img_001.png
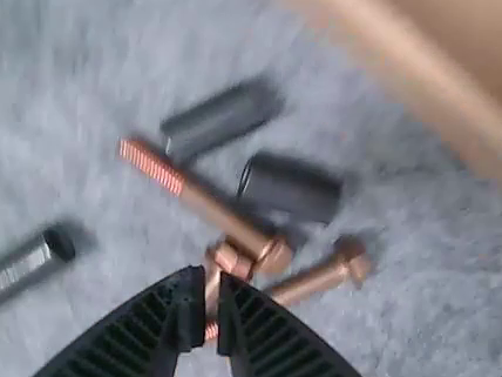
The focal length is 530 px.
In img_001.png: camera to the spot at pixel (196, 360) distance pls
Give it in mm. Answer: 218 mm
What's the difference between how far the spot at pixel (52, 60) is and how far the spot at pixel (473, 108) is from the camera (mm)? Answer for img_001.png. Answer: 59 mm
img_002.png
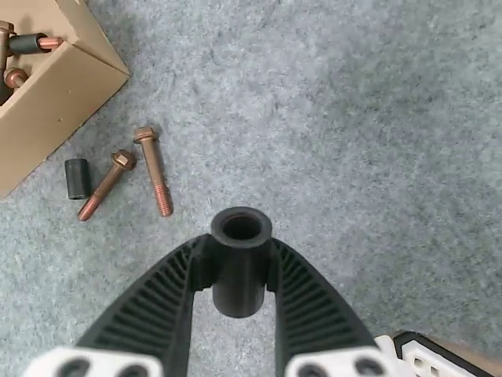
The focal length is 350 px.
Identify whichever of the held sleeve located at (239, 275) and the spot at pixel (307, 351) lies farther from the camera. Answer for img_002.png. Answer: the held sleeve located at (239, 275)
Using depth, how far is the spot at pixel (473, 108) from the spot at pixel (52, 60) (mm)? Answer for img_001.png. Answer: 137 mm
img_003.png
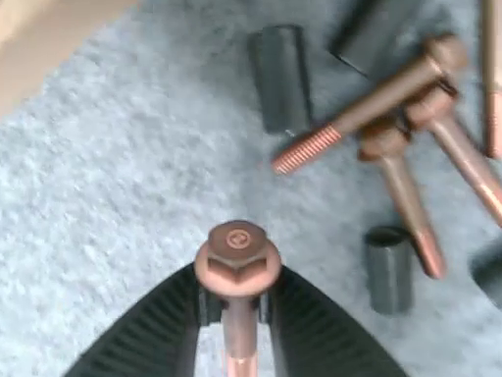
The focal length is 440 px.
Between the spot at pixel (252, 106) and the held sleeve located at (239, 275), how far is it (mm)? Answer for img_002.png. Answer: 184 mm
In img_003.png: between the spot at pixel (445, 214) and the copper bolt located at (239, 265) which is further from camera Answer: the spot at pixel (445, 214)
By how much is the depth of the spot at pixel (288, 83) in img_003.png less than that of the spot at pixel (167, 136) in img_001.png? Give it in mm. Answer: 33 mm
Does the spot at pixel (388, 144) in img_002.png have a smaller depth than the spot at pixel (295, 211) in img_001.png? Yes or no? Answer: no
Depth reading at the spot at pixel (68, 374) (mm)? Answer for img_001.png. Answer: 92 mm
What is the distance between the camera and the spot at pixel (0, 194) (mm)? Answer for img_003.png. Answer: 177 mm
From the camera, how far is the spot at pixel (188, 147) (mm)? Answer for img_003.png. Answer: 169 mm
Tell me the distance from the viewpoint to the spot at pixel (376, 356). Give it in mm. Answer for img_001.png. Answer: 222 mm
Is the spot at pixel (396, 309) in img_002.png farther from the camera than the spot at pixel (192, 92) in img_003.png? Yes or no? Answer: yes
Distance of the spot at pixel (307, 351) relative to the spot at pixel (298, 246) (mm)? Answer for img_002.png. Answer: 178 mm
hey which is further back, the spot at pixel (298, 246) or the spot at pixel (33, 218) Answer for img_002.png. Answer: the spot at pixel (33, 218)
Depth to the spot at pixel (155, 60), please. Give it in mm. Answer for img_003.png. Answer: 157 mm
